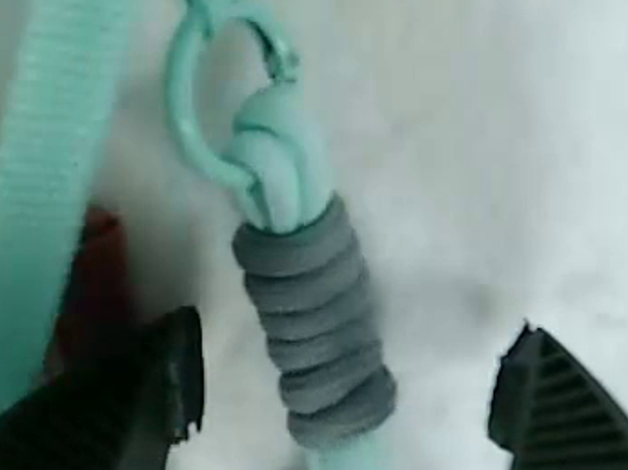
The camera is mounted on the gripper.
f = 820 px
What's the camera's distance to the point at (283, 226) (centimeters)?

13.0 centimeters.

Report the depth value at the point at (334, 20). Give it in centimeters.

12.9 centimeters.

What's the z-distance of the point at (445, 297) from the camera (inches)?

6.0 inches.

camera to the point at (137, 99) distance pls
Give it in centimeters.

13.0 centimeters.

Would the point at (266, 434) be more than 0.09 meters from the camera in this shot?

Yes.

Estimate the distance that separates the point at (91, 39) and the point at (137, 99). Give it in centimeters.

2.2 centimeters.

